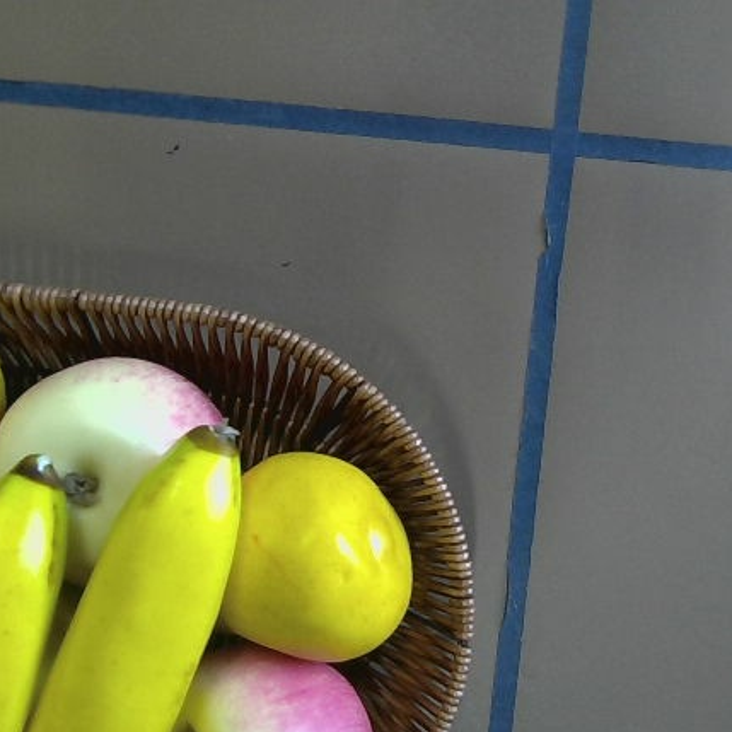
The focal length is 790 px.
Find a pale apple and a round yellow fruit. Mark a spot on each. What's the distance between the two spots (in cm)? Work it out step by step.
Pale apple: pixel (99, 427), depth ~ 25.7 cm
Round yellow fruit: pixel (311, 553), depth ~ 25.5 cm
Gap in the image plane ~ 8.0 cm
Depth gap = 25.7 - 25.5 = 0.2 cm
Straight-line distance = sqrt(gap in the image plane**2 + depth gap**2) = sqrt(8.0**2 + 0.2**2) = 8.0 cm
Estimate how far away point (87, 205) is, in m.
0.33
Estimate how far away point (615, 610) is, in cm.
34.0
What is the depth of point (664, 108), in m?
0.32
